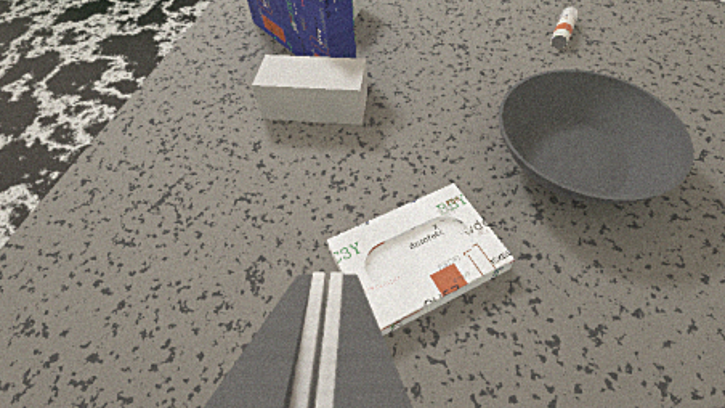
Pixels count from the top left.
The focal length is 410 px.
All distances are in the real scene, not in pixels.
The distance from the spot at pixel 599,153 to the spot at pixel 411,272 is 16.5 centimetres.
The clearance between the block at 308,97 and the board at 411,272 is 8.8 centimetres.
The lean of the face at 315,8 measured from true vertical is 0°.
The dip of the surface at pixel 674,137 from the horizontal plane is 66°.
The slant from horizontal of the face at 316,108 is 90°.
